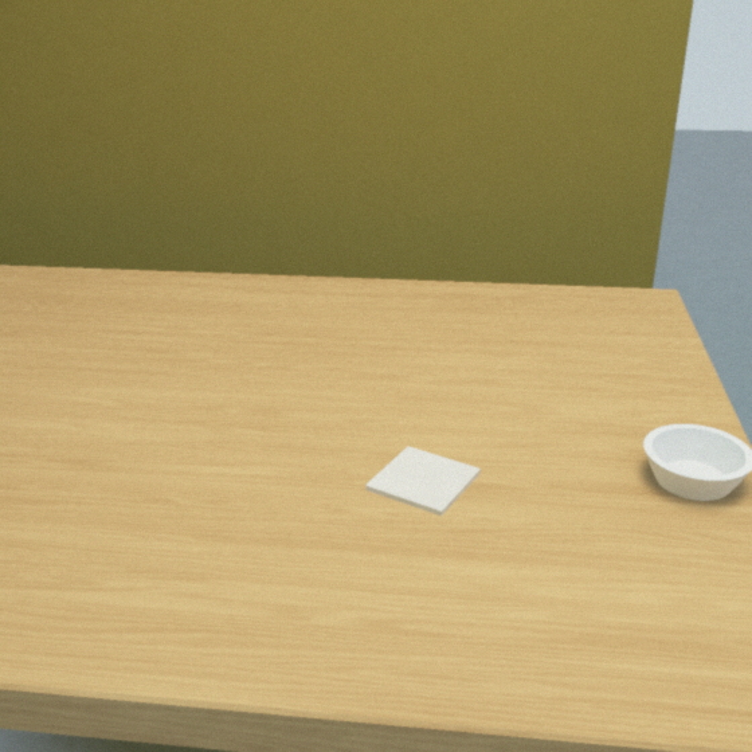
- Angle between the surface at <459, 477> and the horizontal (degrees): 1
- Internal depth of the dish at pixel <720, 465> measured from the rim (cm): 1.8
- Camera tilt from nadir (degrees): 63
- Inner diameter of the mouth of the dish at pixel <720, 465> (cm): 5.4
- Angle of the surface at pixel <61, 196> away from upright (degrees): 0
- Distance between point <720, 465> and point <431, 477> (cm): 18.0
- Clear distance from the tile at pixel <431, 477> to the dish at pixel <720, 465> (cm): 10.0
